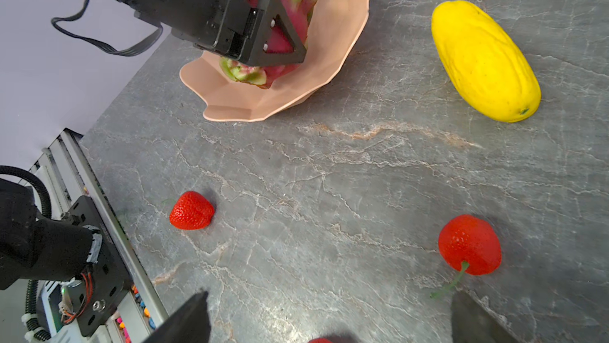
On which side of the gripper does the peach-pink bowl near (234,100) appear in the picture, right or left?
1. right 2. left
2. left
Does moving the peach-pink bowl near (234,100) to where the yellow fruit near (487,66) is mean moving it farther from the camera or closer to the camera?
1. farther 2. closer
2. closer
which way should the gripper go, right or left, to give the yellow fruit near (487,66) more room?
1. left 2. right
1. left
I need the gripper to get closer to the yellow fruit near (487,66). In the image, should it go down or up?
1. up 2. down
1. up
